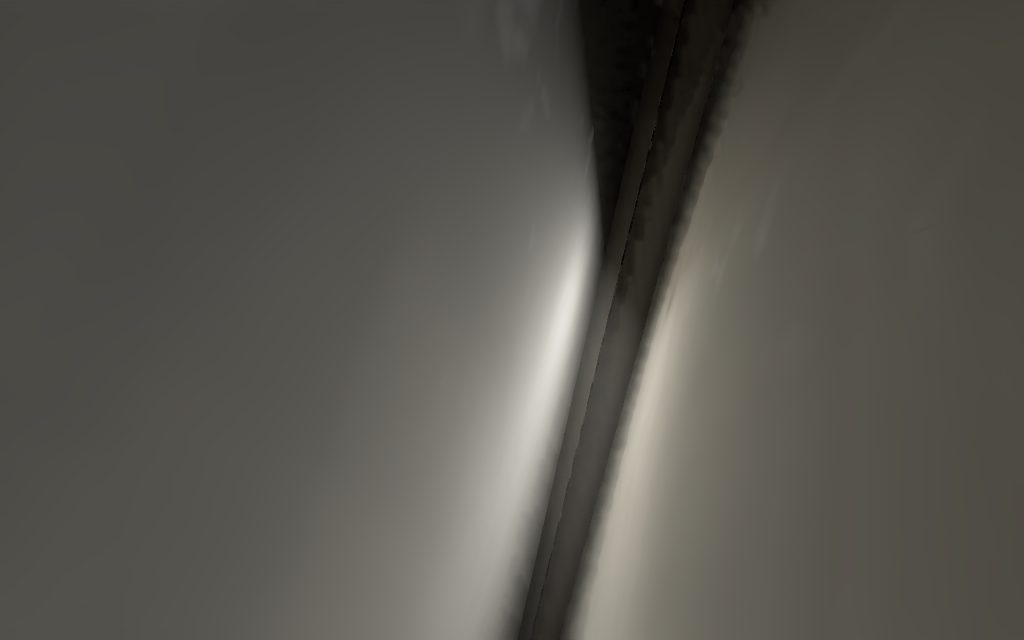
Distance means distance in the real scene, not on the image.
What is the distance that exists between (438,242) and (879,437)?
118 millimetres

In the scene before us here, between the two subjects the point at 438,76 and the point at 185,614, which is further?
the point at 438,76

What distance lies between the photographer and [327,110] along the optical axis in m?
0.09

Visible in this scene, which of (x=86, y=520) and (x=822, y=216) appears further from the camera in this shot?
(x=822, y=216)

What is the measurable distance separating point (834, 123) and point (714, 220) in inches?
7.10

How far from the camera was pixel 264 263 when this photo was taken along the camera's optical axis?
80 millimetres

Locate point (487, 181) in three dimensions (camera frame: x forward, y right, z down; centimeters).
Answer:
(17.1, -0.9, -5.3)

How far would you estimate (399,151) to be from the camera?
0.363 ft

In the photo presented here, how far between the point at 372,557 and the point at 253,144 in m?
0.14

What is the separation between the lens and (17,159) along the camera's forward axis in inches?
1.82

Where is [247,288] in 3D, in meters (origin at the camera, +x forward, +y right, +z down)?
(0.077, -0.046, -0.005)

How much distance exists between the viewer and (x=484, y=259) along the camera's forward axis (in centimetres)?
19.0

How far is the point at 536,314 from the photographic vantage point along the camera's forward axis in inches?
12.85

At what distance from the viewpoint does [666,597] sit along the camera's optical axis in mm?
158

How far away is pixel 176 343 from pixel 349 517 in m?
0.09

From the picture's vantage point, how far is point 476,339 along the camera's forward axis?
206 millimetres

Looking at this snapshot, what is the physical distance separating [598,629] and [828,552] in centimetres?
34.1

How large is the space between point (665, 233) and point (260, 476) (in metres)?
0.86

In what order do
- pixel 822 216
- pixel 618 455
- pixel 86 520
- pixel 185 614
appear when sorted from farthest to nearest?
1. pixel 618 455
2. pixel 822 216
3. pixel 185 614
4. pixel 86 520

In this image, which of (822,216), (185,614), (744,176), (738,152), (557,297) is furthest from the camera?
(557,297)

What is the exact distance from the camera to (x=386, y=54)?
0.10 m

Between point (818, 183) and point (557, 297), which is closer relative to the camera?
point (818, 183)

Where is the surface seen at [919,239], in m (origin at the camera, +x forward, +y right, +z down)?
(0.065, 0.059, -0.012)
